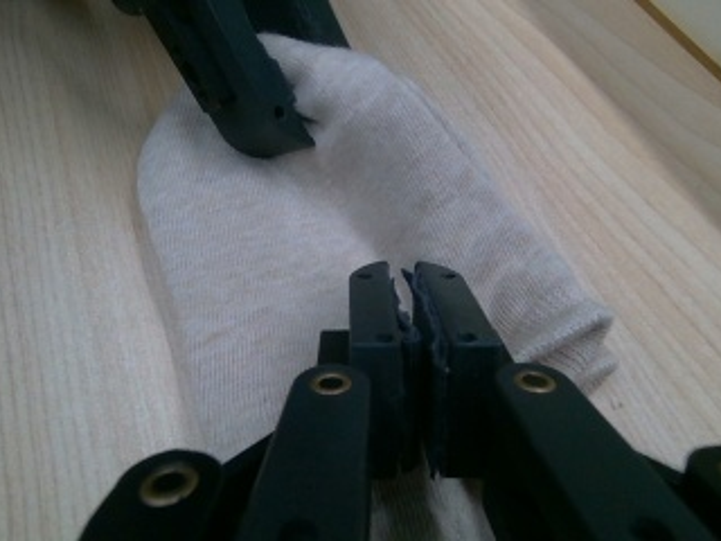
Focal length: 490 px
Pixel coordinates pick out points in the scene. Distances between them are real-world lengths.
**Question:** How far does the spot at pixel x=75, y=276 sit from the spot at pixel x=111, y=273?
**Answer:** 0.9 centimeters

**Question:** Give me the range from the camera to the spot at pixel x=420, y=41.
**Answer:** 16.4 centimeters

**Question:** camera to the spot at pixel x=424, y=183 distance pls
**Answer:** 10.0 centimeters

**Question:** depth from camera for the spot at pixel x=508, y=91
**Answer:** 15.5 centimeters

